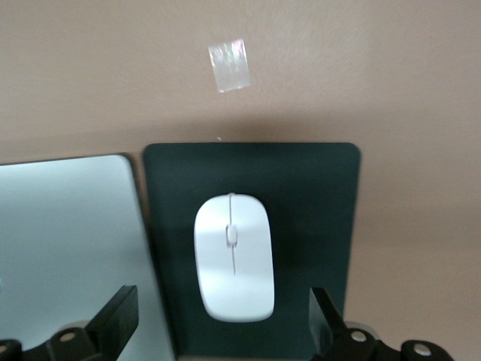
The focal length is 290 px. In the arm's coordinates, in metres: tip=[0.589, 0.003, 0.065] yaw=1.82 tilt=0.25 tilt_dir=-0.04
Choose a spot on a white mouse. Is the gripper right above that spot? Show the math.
White mouse: at (231, 229)
Spot straight below the gripper: (234, 240)
Gap right in the image ≈ -0.002 m
Gap up in the image ≈ 0.009 m
Image right, in the arm's axes = (cos(yaw), sin(yaw)) = (cos(1.82), sin(1.82)) = (-0.247, 0.969)
Image up, in the arm's axes = (-sin(yaw), cos(yaw)) = (-0.969, -0.247)
Move = gap right * image right + gap up * image up = -0.002 * (-0.247, 0.969) + 0.009 * (-0.969, -0.247) = (-0.008, -0.004) m
New position = tip + move = (0.589, 0.003) + (-0.008, -0.004) = (0.581, -0.001) m
Length of the move = sqrt((-0.008)^2 + (-0.004)^2) = 0.009 m
Lined up (within 0.02 m)? 0.009 < 0.02, so yes
